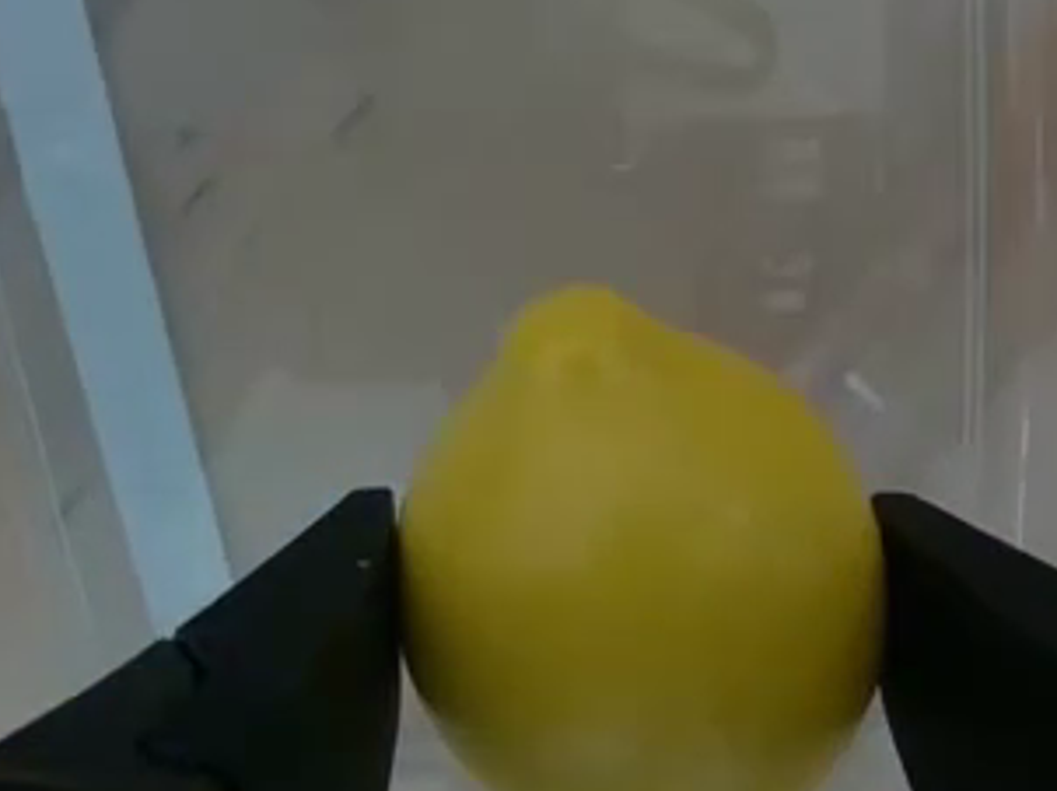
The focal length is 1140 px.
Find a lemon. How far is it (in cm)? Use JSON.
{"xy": [638, 523], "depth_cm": 8.4}
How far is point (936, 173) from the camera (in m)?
0.138
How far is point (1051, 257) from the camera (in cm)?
14.2
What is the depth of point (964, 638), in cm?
8.3
